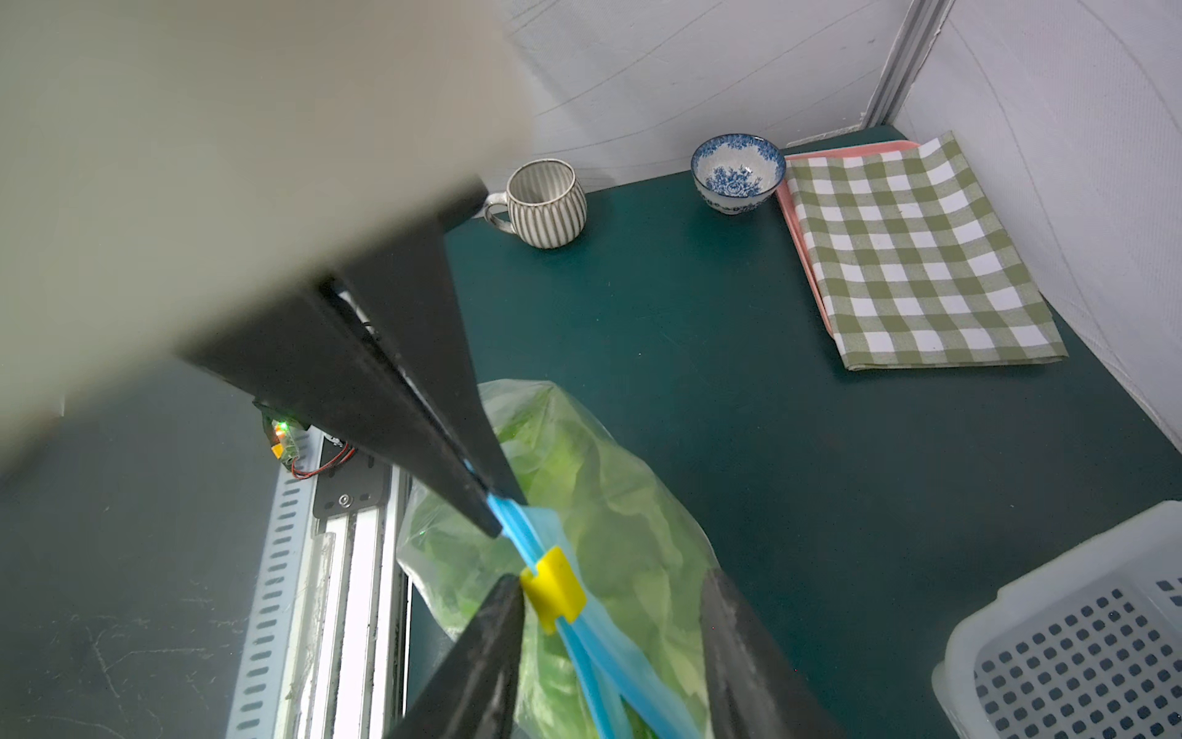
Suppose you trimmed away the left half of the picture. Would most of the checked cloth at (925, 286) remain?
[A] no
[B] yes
[B] yes
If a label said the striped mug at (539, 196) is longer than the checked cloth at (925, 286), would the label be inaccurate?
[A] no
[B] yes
[B] yes
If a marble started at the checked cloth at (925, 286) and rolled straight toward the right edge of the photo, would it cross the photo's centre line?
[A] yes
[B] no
[B] no
